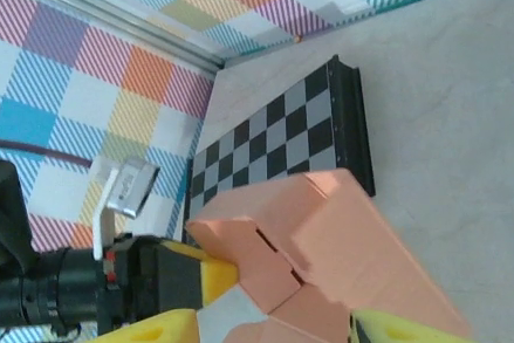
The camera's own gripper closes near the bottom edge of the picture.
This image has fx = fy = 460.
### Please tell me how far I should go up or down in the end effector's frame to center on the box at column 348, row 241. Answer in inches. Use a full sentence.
In the tool frame, the vertical correction needed to align with the box at column 348, row 241 is 2.1 inches down.

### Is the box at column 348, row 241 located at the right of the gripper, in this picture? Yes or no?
Yes.

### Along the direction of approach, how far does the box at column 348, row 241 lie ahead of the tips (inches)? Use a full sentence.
To be level with the box at column 348, row 241, the gripper must still advance 4.0 inches.

